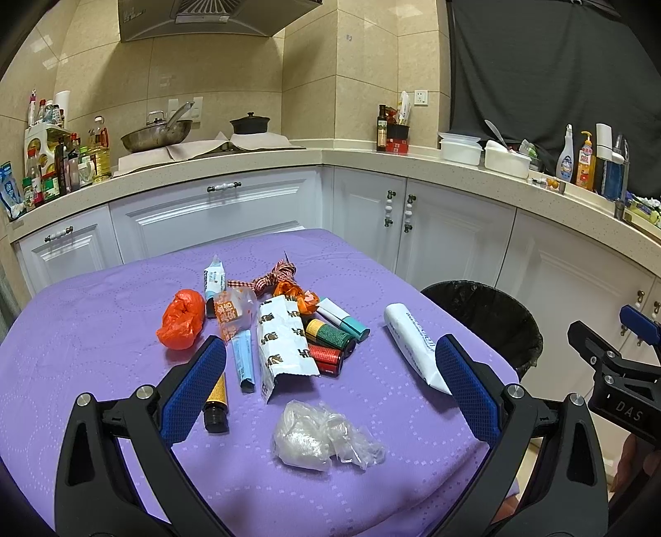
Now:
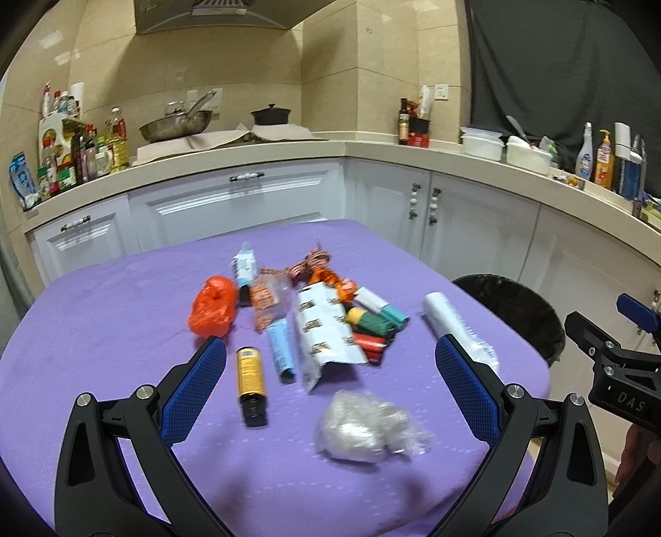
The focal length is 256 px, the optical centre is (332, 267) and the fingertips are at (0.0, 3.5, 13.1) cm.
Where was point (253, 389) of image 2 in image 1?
[214, 398]
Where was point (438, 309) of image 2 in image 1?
[397, 321]
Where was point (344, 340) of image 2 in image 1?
[300, 353]
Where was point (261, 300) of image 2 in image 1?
[224, 312]
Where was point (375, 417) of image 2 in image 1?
[324, 427]
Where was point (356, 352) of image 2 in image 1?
[310, 364]
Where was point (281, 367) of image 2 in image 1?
[241, 377]
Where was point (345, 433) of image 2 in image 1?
[294, 442]
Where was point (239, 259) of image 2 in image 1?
[209, 271]
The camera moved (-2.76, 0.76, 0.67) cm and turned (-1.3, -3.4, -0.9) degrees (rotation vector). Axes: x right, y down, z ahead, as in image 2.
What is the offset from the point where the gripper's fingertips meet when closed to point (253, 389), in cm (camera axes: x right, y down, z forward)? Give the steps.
In image 1: (214, 398)
Lens distortion: too large to triangulate
Depth: about 17.4 cm
Right of the camera: about -6.1 cm
Down from the camera: about 9.4 cm
Offset = (right, down, depth) - fingertips = (-6.1, 9.4, 17.4) - (0.0, 3.5, 13.1) = (-6.1, 5.9, 4.3) cm
Between the fingers? no
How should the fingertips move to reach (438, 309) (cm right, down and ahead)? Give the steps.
In image 1: (397, 321)
Lens distortion: too large to triangulate
Depth: about 24.7 cm
Right of the camera: about 11.0 cm
Down from the camera: about 4.4 cm
Offset = (right, down, depth) - fingertips = (11.0, 4.4, 24.7) - (0.0, 3.5, 13.1) = (11.0, 0.9, 11.6) cm
Between the fingers? no
